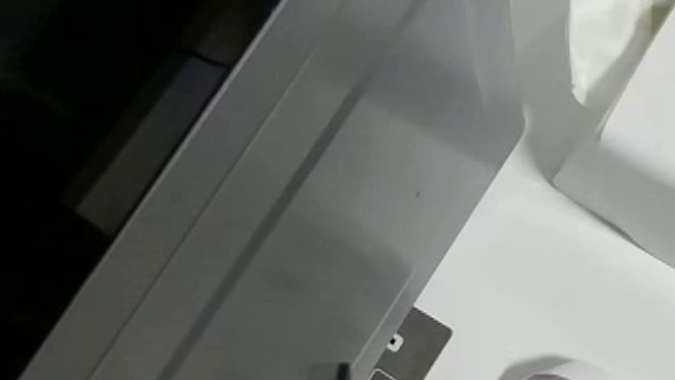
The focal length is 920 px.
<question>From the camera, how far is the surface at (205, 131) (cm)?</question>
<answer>25 cm.</answer>
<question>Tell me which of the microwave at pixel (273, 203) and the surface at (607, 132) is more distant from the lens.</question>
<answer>The surface at (607, 132).</answer>
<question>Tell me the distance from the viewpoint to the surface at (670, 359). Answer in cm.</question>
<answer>63 cm.</answer>
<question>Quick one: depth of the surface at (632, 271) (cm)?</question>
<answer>65 cm.</answer>
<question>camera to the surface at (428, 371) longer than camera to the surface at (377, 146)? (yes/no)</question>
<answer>Yes.</answer>
